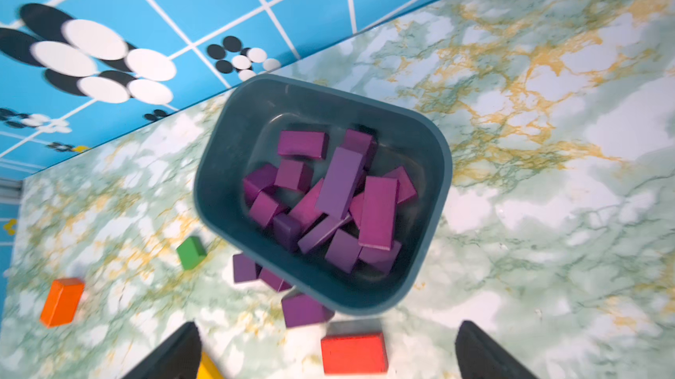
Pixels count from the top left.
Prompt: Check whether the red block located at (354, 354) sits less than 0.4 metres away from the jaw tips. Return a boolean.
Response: true

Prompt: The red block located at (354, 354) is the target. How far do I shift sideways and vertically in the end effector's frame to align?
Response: right: 1.2 inches, down: 6.0 inches

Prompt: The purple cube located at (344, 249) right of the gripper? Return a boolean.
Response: true

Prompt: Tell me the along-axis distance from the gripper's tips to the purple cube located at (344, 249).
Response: 5.4 inches

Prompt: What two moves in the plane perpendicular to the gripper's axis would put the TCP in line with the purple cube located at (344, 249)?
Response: right: 0.8 inches, down: 2.9 inches

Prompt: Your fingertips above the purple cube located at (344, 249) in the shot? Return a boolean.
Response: false

